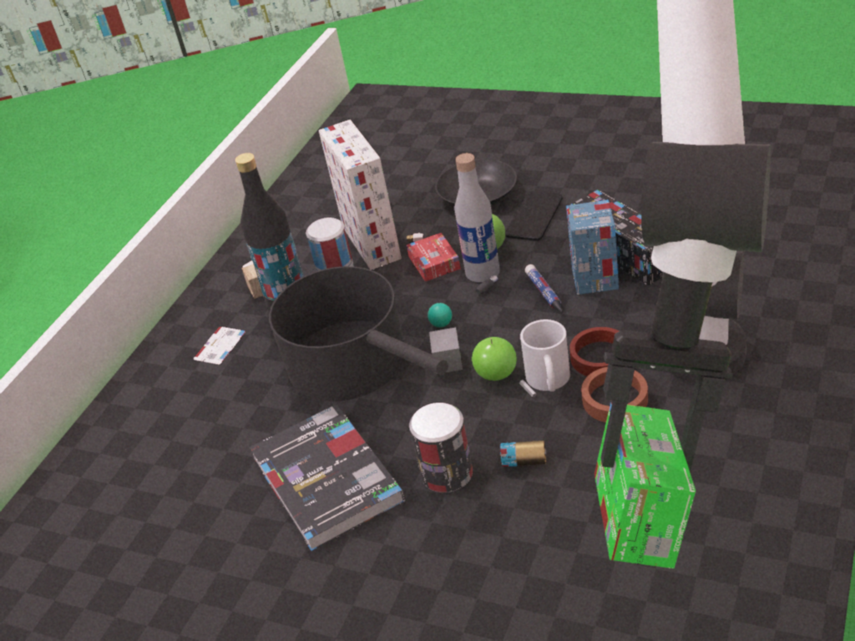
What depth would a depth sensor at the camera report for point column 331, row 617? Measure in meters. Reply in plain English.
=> Maybe 1.41 m.
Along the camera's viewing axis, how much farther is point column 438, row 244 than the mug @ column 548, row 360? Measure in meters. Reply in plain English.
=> About 0.35 m further away.
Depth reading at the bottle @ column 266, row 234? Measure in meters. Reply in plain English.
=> The bottle @ column 266, row 234 sits about 1.79 m away.
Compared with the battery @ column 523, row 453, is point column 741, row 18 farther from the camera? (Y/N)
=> Y
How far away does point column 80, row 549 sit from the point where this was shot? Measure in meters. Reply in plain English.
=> Roughly 1.57 m from the viewpoint.
